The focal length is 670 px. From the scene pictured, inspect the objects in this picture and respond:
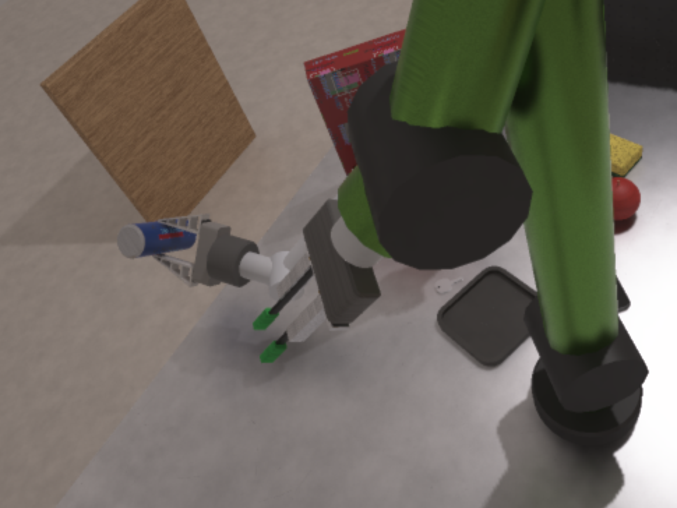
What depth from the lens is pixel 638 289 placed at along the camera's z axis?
3.206 feet

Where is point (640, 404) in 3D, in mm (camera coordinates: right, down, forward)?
(385, 192, 847)

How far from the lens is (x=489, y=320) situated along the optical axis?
102.1cm

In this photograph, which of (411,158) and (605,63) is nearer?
(411,158)

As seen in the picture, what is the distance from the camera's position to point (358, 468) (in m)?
0.95

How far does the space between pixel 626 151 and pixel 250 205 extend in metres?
1.87

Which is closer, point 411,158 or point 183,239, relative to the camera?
point 411,158

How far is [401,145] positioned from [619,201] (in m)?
0.70

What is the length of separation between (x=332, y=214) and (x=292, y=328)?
0.393ft

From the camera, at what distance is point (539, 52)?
0.43 m

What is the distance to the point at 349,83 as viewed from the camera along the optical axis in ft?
3.54

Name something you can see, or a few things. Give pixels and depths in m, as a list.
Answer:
- tray (489,316): 1.025 m
- can (152,239): 1.067 m

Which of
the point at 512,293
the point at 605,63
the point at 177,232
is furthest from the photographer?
the point at 177,232

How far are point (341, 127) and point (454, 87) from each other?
74.4 centimetres

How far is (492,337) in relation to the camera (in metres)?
1.00

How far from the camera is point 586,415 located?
85.7cm

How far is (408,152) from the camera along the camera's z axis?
42.8 cm

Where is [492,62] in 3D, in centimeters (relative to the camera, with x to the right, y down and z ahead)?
(9.5, -11.9, 40.4)
